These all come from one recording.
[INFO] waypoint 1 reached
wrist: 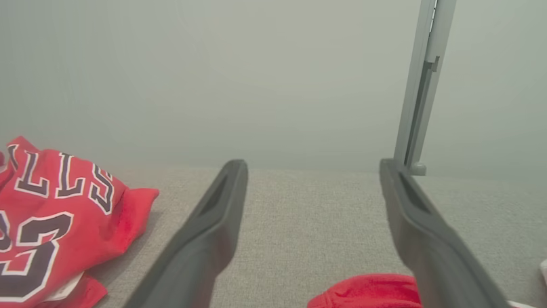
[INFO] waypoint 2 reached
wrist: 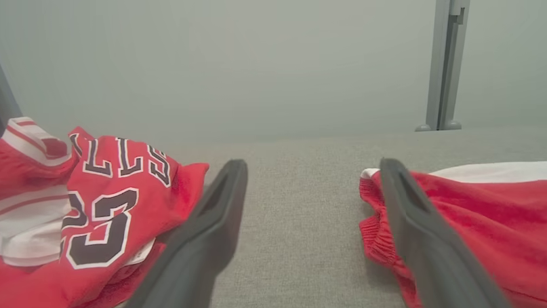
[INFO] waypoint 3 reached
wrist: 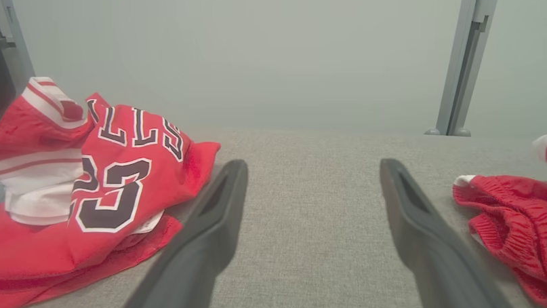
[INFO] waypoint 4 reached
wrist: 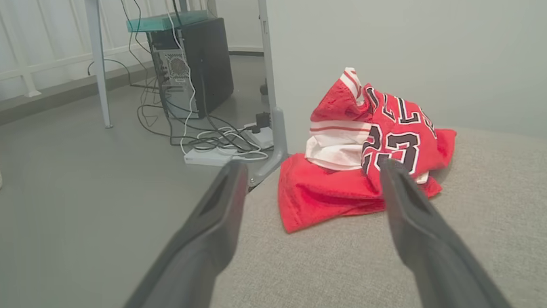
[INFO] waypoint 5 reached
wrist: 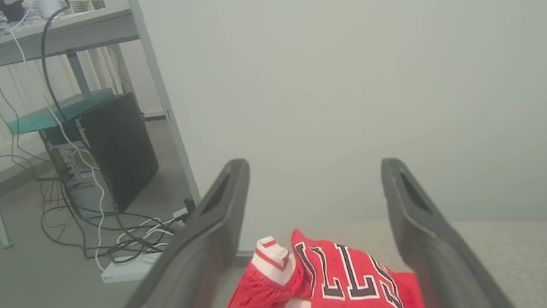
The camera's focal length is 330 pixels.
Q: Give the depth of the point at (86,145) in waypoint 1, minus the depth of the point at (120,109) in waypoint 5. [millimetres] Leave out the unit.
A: -875
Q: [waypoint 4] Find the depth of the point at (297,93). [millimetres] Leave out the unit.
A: 1011
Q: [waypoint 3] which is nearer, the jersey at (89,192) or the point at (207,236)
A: point at (207,236)
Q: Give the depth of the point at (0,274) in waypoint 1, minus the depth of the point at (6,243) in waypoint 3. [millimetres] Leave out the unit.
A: -44
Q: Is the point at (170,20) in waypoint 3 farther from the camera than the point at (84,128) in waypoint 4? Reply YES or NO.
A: NO
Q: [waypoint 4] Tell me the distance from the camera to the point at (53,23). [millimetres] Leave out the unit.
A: 2157
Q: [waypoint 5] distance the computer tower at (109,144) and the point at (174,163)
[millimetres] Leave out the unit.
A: 540
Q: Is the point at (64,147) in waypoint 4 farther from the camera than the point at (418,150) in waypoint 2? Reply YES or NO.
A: YES
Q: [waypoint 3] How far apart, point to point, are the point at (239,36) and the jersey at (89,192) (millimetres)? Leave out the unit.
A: 530
